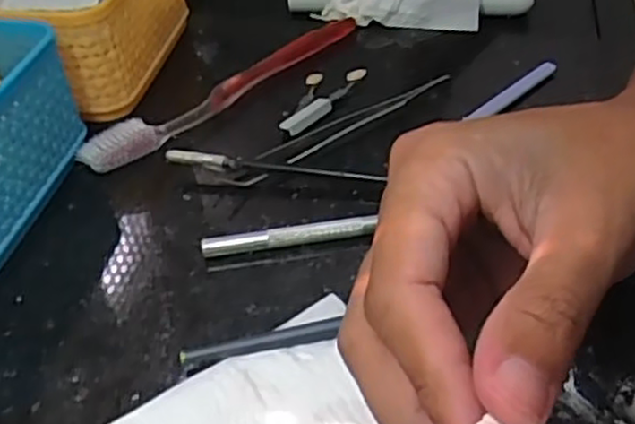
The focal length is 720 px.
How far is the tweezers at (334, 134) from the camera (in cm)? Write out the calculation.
Edges: (195, 173), (450, 77)
Physical size parallel to the image plane ≈ 14.1 cm
Size in the image = sqrt((450 - 195)^2 + (173 - 77)^2) = 272 px
Distance = focal length * physical size / size in the image = 720 * 14.1 / 272 = 37.3 cm
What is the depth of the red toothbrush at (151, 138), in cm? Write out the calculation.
Edges: (79, 160), (355, 28)
Physical size parallel to the image plane ≈ 17.4 cm
Size in the image = sqrt((355 - 79)^2 + (160 - 28)^2) = 306 px
Distance = focal length * physical size / size in the image = 720 * 17.4 / 306 = 40.9 cm
